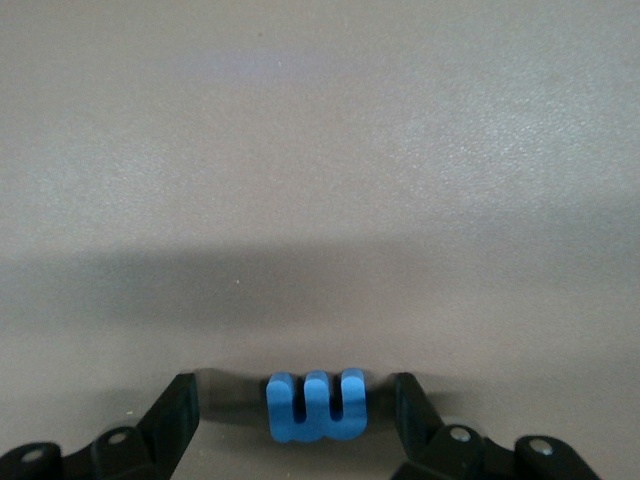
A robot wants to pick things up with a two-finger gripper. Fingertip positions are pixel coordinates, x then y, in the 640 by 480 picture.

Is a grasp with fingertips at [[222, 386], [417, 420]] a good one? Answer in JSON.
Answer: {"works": true}

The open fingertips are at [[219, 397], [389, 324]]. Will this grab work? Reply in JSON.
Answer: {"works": false, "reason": "slips"}

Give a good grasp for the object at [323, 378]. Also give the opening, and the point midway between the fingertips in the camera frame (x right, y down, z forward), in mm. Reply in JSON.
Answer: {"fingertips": [[316, 341], [322, 458]], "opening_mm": 46, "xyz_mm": [-1, 60, 145]}

